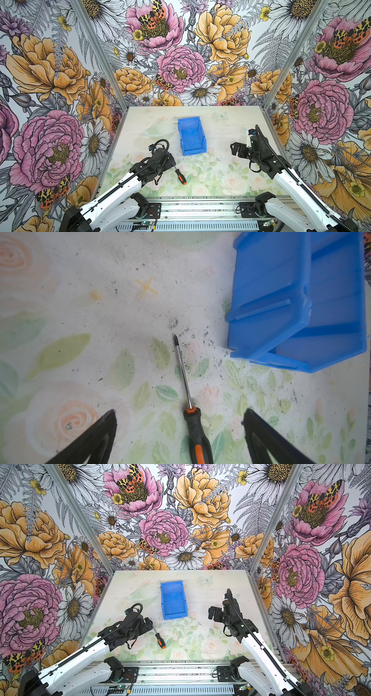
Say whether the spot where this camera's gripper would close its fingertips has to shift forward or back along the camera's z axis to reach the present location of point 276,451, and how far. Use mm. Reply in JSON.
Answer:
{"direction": "back", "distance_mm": 28}

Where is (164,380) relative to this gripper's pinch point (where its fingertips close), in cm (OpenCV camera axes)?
(-2.3, -0.4, 8.9)

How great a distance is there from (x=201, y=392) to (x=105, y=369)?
0.139 m

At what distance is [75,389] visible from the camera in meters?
0.145

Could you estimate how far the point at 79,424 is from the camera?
144 mm

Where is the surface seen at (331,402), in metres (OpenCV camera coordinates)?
(0.408, 0.147, 0.353)

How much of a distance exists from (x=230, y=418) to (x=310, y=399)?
0.812ft

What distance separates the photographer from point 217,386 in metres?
0.216

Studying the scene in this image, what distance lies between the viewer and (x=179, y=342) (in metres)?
0.194

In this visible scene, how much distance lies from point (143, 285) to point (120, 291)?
3.2 cm

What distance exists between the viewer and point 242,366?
0.785 feet

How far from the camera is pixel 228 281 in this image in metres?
0.237

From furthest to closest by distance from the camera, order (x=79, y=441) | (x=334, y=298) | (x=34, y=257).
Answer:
(x=334, y=298)
(x=34, y=257)
(x=79, y=441)

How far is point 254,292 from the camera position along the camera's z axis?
187 millimetres

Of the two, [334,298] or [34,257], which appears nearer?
[34,257]

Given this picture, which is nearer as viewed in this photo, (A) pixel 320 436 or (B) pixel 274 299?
(B) pixel 274 299

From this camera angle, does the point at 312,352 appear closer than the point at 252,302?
No

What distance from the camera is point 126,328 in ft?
0.550

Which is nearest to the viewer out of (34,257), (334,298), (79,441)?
(79,441)

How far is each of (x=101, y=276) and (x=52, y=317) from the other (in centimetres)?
6.9

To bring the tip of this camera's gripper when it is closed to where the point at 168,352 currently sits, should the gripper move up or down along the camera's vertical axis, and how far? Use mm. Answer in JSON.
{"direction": "up", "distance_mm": 40}

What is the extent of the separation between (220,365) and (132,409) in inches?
5.74

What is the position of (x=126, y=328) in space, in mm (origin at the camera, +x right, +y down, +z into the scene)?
(-72, -19, 168)

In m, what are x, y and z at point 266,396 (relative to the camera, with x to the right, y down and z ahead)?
(0.168, 0.097, 0.259)

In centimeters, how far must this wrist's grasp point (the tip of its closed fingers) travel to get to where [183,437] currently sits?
12.2

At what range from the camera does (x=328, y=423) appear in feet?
1.126

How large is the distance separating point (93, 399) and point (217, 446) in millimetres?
195
